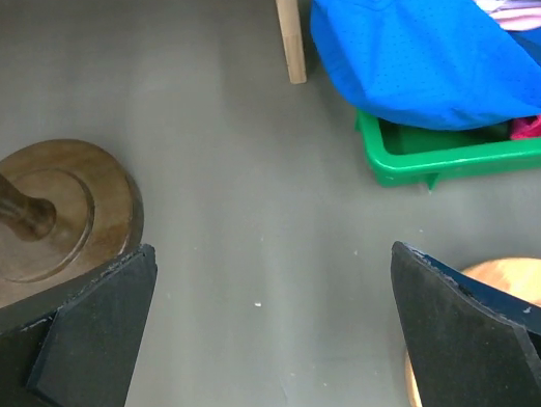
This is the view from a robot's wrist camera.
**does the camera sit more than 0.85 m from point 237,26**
no

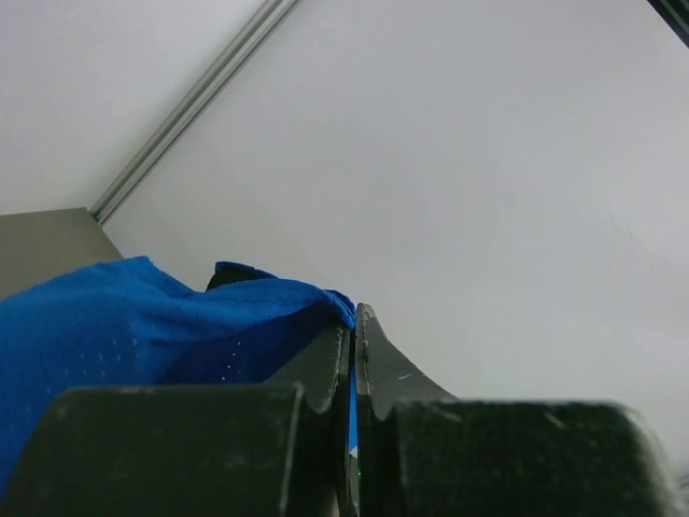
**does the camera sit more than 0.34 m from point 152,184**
yes

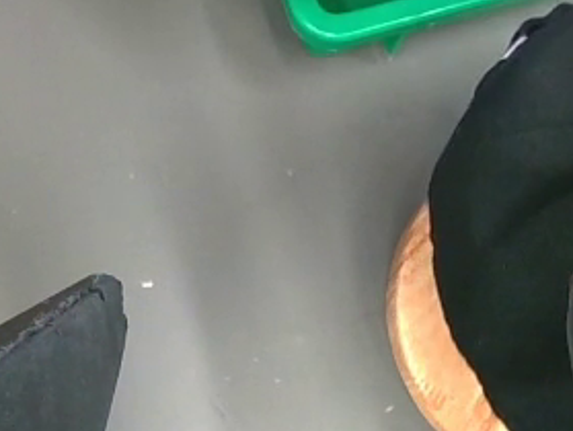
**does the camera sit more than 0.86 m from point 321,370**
no

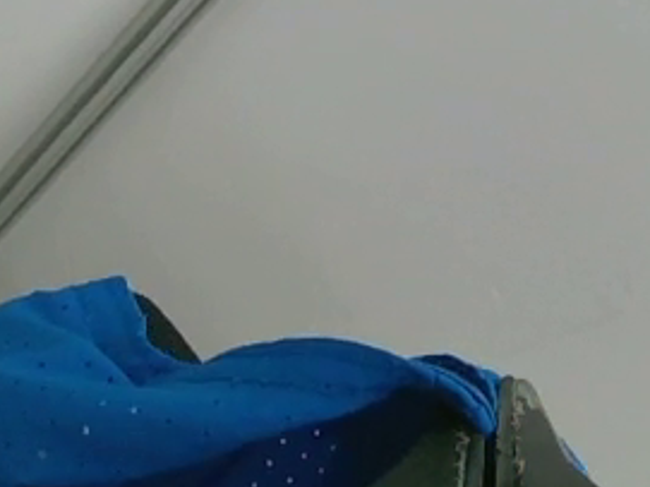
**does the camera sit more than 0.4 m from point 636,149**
yes

